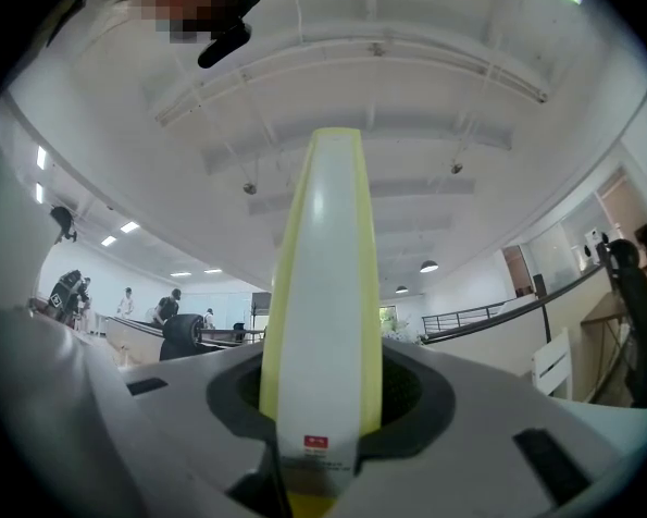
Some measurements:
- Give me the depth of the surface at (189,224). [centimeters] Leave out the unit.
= 222.6
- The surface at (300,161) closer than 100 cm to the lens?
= Nope
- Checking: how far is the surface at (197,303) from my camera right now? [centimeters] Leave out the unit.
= 565.3
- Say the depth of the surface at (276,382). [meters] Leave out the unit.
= 0.060
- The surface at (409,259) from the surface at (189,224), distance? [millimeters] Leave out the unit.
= 6424
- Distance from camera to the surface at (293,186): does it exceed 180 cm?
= Yep
